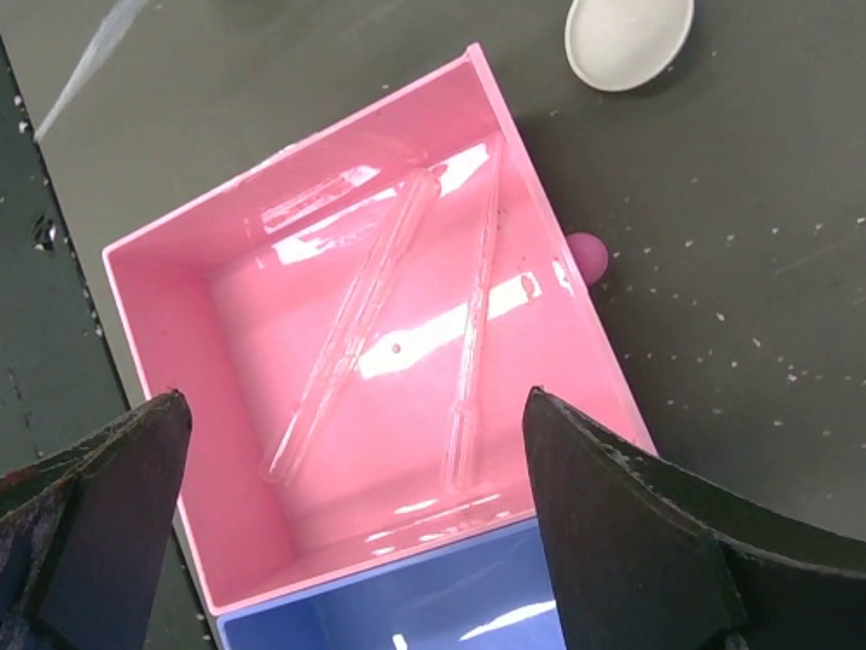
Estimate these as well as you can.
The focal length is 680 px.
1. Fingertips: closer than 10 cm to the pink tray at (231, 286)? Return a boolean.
False
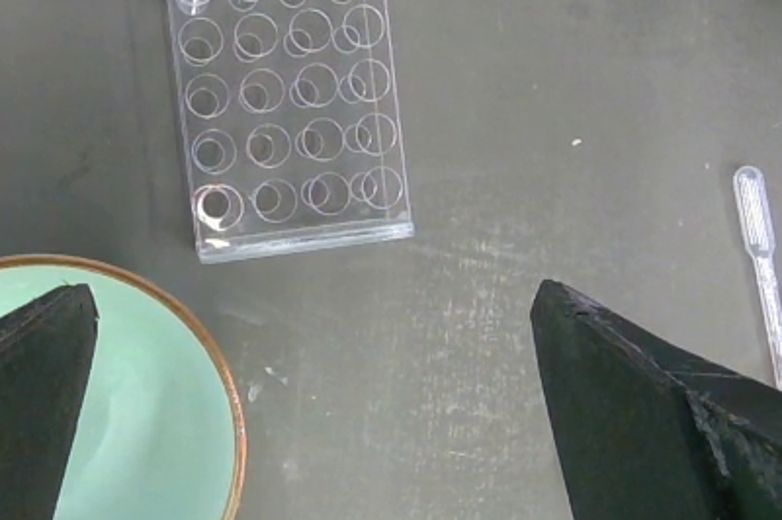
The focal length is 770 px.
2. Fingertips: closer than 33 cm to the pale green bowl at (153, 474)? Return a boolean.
True
